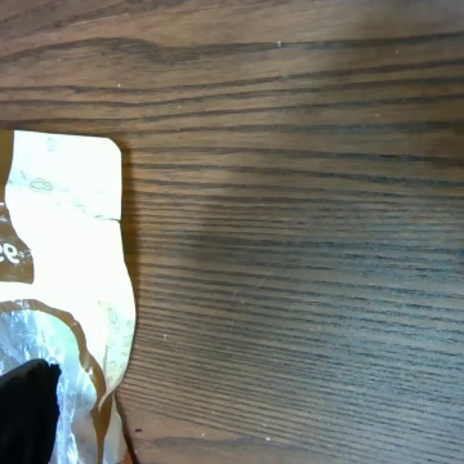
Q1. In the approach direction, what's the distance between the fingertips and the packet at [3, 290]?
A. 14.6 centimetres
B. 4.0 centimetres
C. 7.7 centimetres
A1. C

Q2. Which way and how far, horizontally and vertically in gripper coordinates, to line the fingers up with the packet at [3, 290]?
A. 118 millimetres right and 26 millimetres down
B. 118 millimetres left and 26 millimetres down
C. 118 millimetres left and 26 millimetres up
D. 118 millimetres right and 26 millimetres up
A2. B

